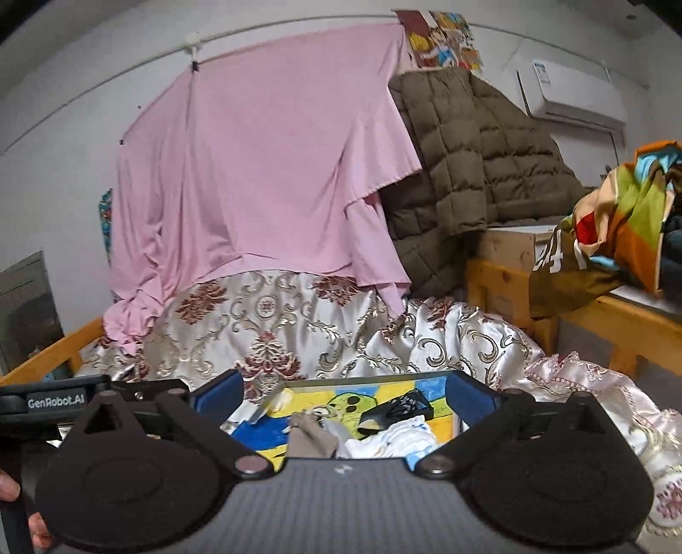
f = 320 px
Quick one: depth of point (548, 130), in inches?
About 48.0 in.
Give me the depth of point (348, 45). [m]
About 1.012 m from the camera.
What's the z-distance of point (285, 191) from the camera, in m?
1.096 m or so.
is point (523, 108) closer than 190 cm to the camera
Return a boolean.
True
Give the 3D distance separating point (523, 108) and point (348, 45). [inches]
I get 35.4 in.
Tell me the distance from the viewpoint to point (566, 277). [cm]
About 39.4 cm.
